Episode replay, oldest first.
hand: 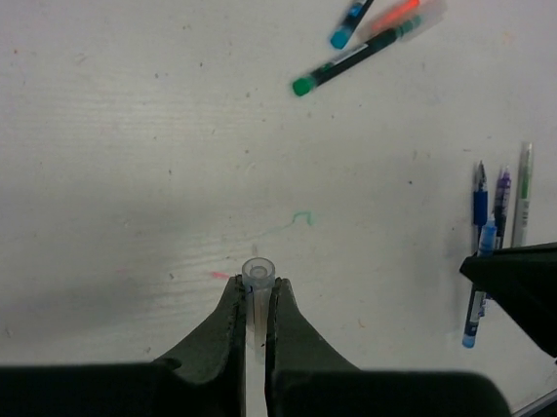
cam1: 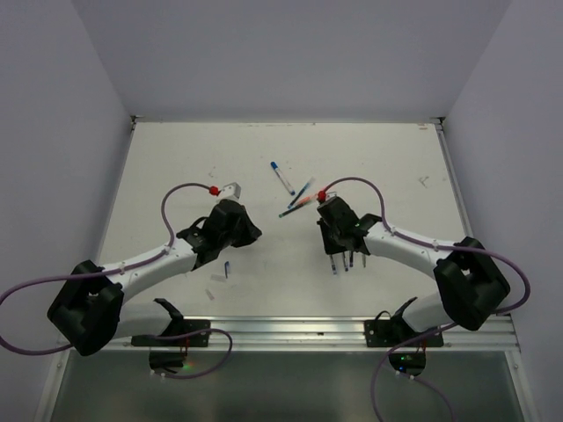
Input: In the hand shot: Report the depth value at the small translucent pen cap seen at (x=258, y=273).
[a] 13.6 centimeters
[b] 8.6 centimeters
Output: [a] 13.6 centimeters
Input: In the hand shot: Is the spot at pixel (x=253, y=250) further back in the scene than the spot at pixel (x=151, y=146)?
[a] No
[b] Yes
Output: [b] Yes
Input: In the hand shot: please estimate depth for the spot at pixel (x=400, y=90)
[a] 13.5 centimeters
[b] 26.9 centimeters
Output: [b] 26.9 centimeters
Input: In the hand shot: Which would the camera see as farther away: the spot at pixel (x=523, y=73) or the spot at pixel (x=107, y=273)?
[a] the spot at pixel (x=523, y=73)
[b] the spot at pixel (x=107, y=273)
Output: [a] the spot at pixel (x=523, y=73)
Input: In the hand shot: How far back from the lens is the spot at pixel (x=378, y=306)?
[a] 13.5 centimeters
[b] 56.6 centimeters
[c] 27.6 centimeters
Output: [c] 27.6 centimeters
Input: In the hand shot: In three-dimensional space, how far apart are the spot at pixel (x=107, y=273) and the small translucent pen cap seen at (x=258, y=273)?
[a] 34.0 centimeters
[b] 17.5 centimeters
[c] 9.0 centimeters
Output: [c] 9.0 centimeters
